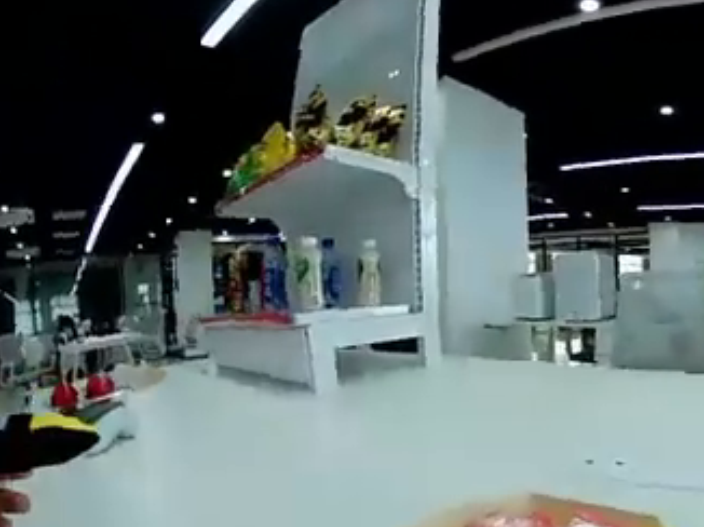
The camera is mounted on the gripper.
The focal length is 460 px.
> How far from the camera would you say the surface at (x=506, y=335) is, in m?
It's about 2.772 m away.
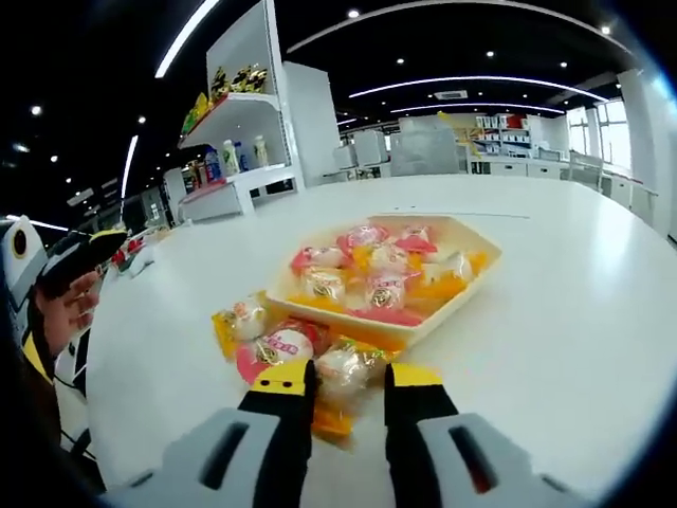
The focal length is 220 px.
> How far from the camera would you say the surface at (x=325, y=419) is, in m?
It's about 0.088 m away.
